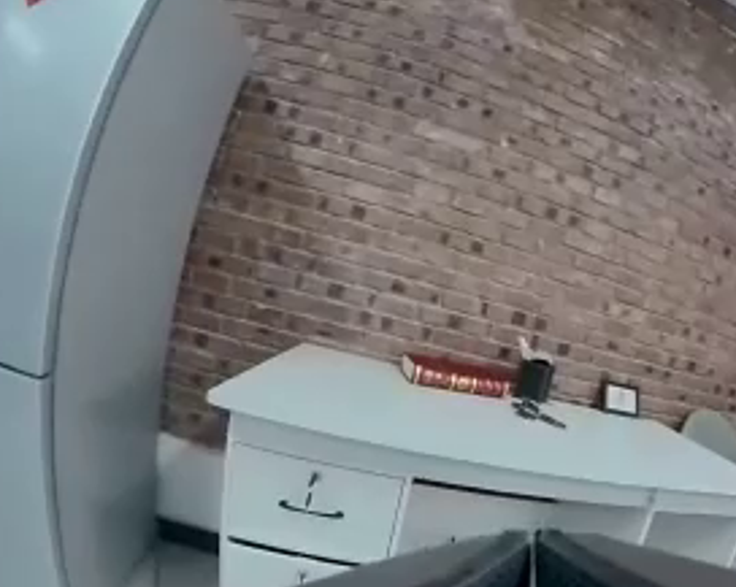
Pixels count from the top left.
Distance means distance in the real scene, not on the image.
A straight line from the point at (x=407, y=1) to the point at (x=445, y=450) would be 129.9 cm long.
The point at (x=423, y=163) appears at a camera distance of 118.4 cm.
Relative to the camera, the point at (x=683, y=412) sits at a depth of 111.9 cm.
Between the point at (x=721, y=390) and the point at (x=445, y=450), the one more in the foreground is the point at (x=445, y=450).
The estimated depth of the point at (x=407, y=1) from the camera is 118.2 cm.
